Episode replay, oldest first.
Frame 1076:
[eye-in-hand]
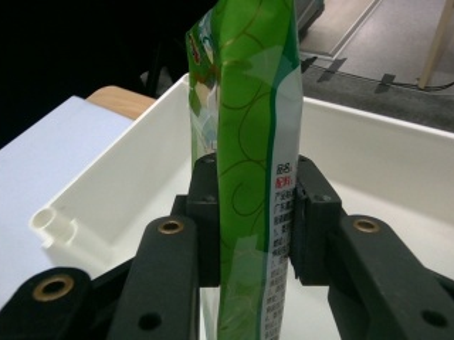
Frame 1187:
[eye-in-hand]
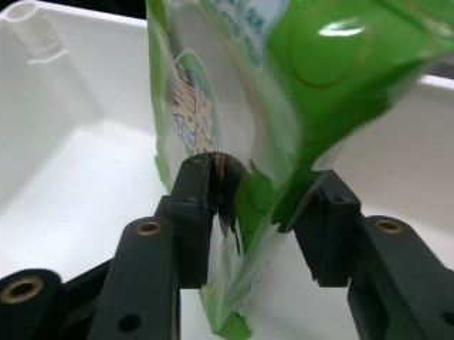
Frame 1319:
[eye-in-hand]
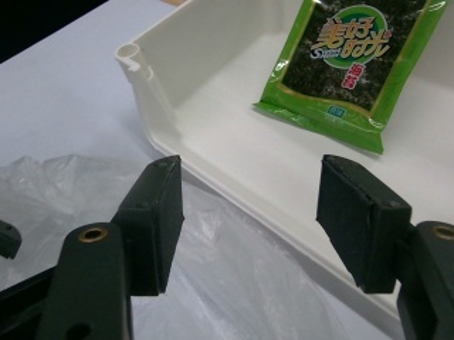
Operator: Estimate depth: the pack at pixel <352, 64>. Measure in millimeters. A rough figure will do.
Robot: 238 mm
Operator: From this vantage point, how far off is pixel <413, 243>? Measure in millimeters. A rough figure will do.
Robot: 68 mm
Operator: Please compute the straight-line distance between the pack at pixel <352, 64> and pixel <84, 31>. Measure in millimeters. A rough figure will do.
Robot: 356 mm
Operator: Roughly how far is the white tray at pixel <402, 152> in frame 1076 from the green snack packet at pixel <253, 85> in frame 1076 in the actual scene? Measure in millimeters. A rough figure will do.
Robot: 196 mm
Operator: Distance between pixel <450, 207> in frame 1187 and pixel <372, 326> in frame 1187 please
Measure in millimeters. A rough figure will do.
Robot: 101 mm
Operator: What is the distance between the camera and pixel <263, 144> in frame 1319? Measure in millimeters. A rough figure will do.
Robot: 260 mm
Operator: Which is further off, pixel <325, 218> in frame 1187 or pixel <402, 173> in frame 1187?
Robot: Pixel <402, 173> in frame 1187
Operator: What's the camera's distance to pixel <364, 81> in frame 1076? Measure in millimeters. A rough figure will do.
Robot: 1387 mm
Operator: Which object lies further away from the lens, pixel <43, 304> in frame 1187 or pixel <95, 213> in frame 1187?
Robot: Pixel <95, 213> in frame 1187
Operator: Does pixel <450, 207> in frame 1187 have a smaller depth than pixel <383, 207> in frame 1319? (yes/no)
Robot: No
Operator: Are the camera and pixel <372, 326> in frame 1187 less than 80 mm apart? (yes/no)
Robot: Yes
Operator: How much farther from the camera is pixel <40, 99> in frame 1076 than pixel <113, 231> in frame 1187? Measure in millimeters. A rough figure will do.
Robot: 886 mm
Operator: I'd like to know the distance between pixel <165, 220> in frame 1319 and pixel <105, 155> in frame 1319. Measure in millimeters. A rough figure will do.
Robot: 229 mm
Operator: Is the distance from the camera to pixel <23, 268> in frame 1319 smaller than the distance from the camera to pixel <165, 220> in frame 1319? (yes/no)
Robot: No
